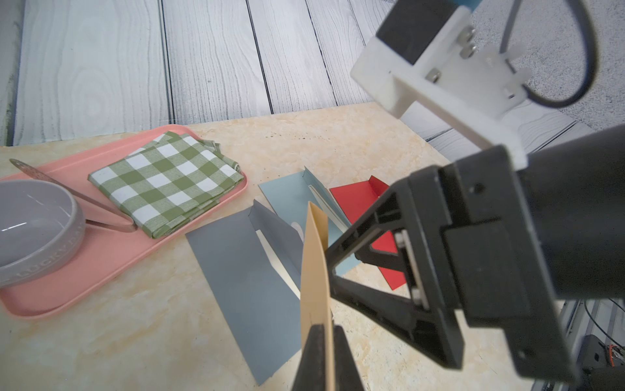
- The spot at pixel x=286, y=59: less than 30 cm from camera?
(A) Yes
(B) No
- (B) No
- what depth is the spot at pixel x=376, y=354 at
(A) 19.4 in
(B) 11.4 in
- (B) 11.4 in
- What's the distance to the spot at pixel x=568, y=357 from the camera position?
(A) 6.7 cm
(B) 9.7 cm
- (A) 6.7 cm
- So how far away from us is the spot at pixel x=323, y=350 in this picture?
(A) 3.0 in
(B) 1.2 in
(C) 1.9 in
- (A) 3.0 in
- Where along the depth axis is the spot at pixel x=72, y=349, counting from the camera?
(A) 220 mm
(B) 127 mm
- (A) 220 mm
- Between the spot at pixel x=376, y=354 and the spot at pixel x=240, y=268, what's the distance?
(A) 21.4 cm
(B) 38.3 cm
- (A) 21.4 cm
